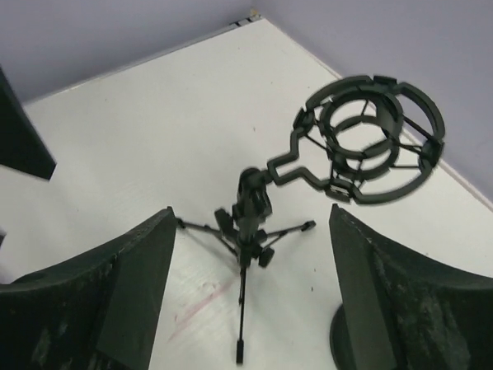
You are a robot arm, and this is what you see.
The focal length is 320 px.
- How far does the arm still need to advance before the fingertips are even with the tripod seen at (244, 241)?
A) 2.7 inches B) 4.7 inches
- A
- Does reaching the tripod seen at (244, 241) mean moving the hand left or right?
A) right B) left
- B
